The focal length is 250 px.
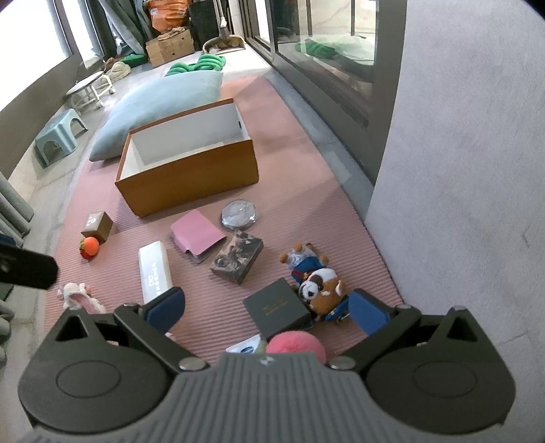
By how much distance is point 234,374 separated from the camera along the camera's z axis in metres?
0.050

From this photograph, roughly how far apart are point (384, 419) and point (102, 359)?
0.068 m

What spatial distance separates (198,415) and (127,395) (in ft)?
0.056

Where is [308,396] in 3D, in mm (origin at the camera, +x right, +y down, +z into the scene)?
(9, 36, 42)

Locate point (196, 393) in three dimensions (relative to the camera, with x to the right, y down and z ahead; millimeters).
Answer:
(-15, 36, 42)

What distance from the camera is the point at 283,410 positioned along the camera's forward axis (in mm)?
38

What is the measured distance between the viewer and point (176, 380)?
0.046 m

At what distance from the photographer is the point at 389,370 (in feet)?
0.154

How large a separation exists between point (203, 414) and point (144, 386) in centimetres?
1.6

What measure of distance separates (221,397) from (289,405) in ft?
0.047

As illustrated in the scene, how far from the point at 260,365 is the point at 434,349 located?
0.162 ft

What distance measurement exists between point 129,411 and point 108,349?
2.5 cm

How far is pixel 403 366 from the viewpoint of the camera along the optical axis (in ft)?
0.155

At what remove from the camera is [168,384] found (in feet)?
0.146

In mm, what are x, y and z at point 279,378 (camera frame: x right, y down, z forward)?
(3, 35, 48)

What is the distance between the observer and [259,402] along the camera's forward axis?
1.60 inches

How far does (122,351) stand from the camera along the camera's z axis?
0.053 meters

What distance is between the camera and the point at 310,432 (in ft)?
0.104
